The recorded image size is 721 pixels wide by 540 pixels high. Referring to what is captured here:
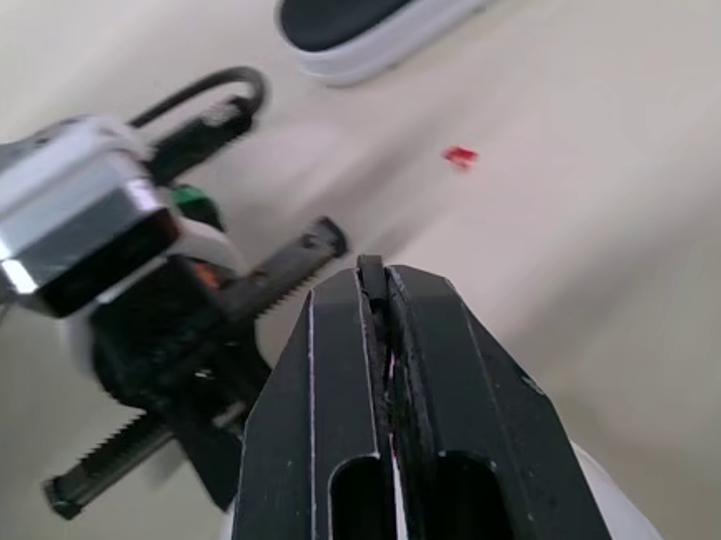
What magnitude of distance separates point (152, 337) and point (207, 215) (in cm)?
8.2

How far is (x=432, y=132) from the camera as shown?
0.902ft

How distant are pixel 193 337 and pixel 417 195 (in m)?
0.113

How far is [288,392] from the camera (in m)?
0.072

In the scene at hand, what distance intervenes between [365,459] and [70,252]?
4.55 inches

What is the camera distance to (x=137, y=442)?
202 millimetres

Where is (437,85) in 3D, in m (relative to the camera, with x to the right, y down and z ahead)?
(0.033, -0.081, 0.283)

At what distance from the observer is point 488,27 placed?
0.282m

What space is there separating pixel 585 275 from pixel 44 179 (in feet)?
0.535

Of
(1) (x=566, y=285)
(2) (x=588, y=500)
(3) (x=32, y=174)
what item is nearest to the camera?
(2) (x=588, y=500)

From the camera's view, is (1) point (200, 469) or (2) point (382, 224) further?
(2) point (382, 224)

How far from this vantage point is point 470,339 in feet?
0.250

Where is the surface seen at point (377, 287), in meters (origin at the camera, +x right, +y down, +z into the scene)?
(0.002, 0.002, 0.093)

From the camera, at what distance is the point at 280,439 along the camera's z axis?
6.6 cm

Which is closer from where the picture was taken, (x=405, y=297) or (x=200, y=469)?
(x=405, y=297)

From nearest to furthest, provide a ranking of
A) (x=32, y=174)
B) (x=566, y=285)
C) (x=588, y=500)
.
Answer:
(x=588, y=500)
(x=32, y=174)
(x=566, y=285)

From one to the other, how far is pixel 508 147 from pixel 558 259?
0.183 ft

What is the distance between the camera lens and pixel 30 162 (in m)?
0.155

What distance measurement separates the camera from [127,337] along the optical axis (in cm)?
19.5

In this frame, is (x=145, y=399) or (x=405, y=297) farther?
(x=145, y=399)

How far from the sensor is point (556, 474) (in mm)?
64

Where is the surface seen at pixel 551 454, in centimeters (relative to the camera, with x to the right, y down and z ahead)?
(1.9, 1.8, 6.6)
